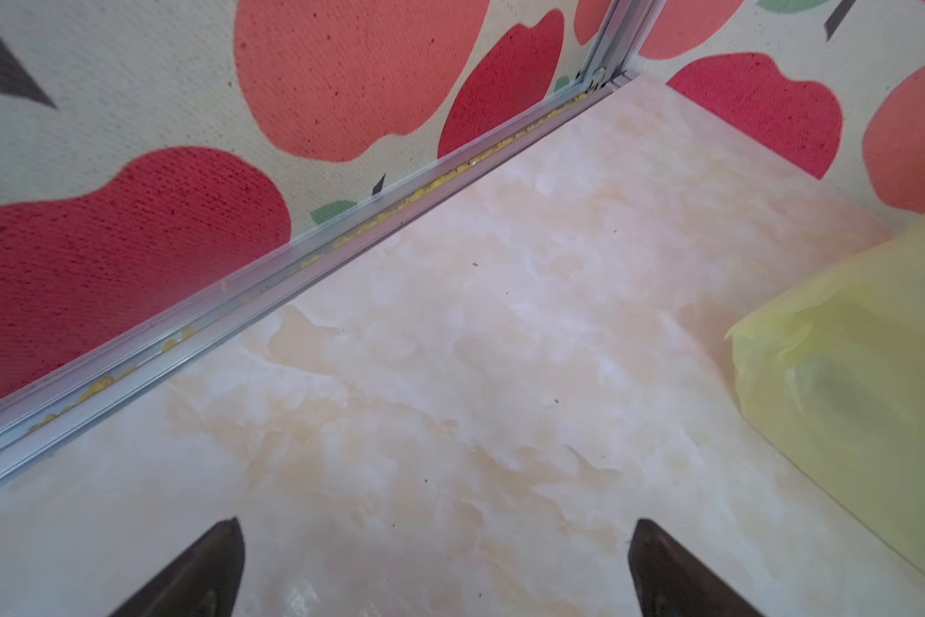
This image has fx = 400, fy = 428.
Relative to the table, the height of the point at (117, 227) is 2.1 centimetres.
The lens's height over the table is 17.7 centimetres.
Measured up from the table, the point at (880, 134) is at 3.8 centimetres.
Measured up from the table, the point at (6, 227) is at 4.0 centimetres.
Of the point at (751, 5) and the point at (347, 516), the point at (751, 5) is higher.
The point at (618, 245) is 0.0 centimetres above the table.
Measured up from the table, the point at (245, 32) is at 8.4 centimetres.
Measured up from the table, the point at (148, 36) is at 8.9 centimetres.
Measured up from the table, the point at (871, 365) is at 5.9 centimetres.
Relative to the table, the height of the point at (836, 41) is 7.8 centimetres.
